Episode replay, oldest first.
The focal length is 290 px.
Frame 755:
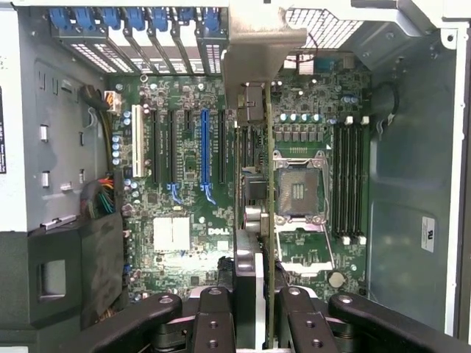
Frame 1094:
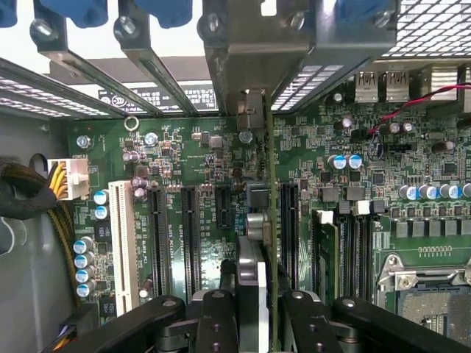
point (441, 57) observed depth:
142mm
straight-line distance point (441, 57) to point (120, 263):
205mm
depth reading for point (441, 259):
186mm
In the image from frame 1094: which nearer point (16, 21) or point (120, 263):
point (16, 21)
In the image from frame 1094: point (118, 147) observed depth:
178mm
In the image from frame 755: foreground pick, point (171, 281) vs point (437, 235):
point (437, 235)
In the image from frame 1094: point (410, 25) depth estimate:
104mm
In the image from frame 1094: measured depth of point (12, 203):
121mm
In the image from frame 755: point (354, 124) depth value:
353mm
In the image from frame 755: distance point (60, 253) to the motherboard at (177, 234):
144mm
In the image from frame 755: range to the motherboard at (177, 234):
358mm
